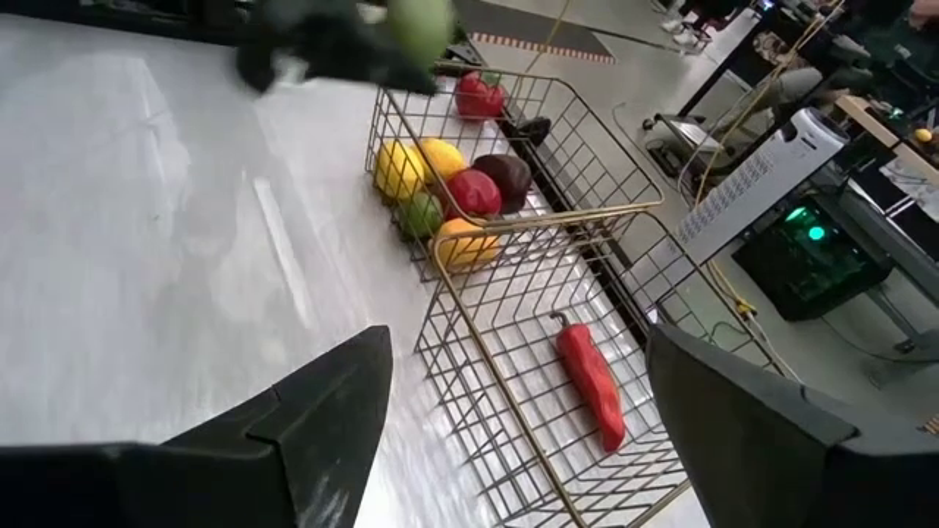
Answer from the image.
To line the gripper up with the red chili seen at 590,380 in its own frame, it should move 102 millimeters right and 210 millimeters down.
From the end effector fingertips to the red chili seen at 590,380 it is 376 millimeters.
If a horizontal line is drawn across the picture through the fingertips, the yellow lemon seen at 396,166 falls above it.
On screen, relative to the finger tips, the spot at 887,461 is lower.
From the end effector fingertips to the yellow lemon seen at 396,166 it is 424 millimeters.
